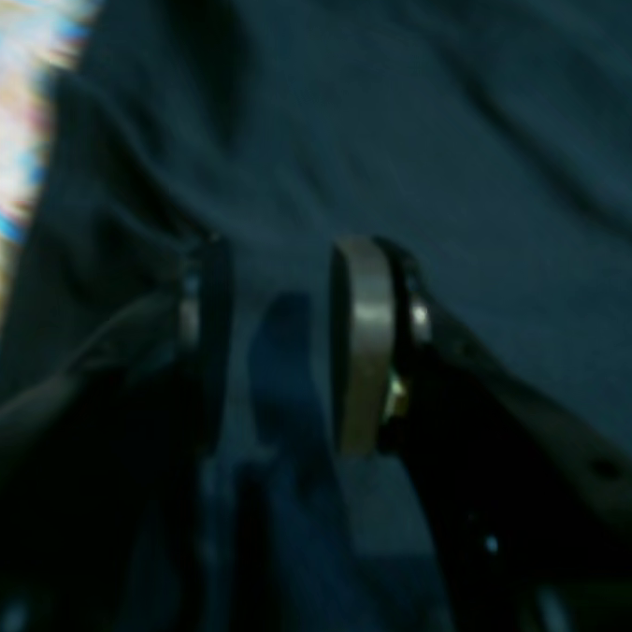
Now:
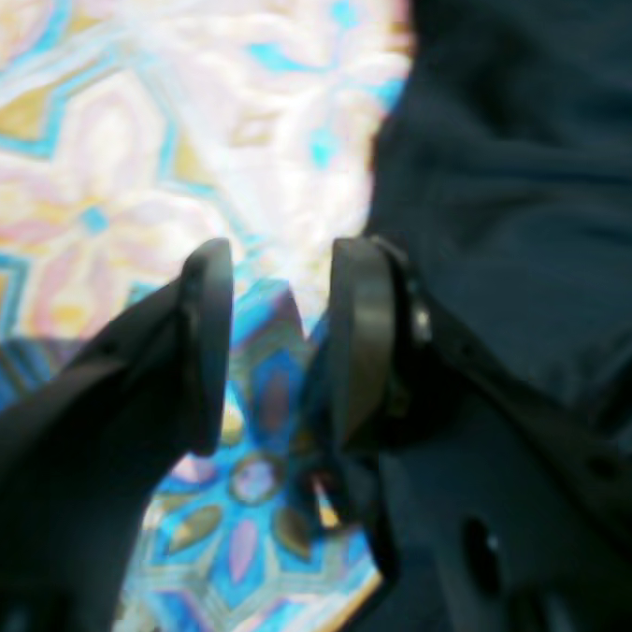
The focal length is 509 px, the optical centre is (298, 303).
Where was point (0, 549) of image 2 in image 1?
on the gripper
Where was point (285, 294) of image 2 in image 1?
hidden
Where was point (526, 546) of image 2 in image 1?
on the gripper
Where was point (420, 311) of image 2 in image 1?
on the gripper
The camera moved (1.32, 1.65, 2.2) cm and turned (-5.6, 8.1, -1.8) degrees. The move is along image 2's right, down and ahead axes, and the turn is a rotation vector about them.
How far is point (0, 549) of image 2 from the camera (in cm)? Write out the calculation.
Match in image 1: it moves with the camera, so can't triangulate
Depth ≈ 5.5 cm
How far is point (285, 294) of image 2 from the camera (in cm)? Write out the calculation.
Match in image 1: hidden, so can't triangulate
Depth ≈ 15.6 cm
